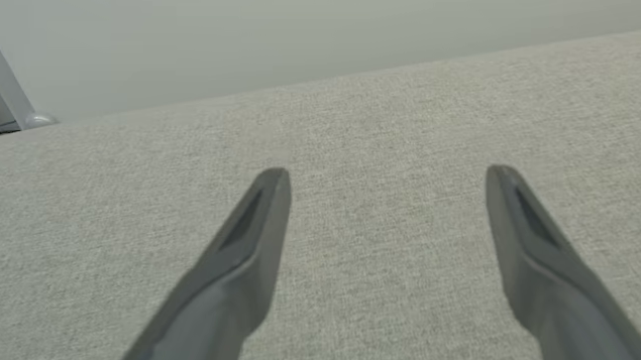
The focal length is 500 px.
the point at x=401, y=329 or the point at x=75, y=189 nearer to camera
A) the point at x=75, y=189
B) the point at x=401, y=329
B

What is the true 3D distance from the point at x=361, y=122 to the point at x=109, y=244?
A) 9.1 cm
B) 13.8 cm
B

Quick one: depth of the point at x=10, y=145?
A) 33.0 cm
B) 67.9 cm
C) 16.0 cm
A

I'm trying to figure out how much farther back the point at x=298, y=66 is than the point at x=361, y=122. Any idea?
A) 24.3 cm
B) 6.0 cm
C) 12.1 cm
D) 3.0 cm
A

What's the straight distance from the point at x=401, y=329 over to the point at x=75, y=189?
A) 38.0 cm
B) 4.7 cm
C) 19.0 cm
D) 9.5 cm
C

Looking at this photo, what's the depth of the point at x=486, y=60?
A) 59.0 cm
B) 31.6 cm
B

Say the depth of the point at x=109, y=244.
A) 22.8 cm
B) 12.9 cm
A

